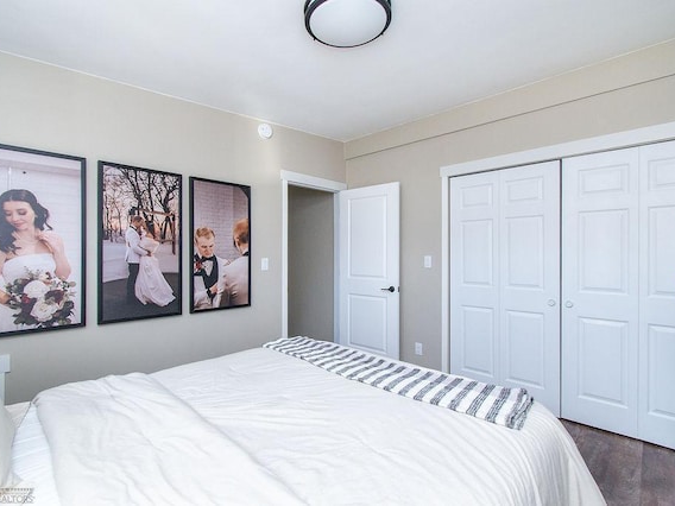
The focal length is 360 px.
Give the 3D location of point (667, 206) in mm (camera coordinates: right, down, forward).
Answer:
(2112, -300, 2245)

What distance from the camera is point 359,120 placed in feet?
11.3

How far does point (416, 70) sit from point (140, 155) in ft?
6.99

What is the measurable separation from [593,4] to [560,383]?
2.46 m

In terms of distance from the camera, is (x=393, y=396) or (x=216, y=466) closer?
(x=216, y=466)

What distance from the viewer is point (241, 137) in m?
3.28

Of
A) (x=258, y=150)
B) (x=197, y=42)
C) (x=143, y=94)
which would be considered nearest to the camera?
(x=197, y=42)

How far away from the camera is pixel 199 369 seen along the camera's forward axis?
193 cm

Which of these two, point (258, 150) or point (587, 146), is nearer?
point (587, 146)

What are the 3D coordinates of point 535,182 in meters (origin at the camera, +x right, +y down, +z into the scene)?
(1.57, -0.56, 2.79)

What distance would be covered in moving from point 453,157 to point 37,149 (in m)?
3.13

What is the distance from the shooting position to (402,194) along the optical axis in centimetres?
364

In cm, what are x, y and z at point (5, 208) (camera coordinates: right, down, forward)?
(-200, -27, 219)

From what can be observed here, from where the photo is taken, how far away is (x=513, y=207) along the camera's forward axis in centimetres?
290

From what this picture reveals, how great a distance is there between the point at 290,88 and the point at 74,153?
62.1 inches

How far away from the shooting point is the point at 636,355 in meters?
2.36

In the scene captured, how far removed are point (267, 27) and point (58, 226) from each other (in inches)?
72.3

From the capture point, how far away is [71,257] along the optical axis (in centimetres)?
241

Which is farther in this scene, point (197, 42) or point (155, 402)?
point (197, 42)

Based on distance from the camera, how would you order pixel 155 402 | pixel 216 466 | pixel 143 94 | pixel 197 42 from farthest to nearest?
pixel 143 94, pixel 197 42, pixel 155 402, pixel 216 466

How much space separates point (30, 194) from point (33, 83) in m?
0.73

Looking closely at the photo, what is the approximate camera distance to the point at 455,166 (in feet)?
10.5

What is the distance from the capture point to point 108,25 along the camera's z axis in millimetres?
2023
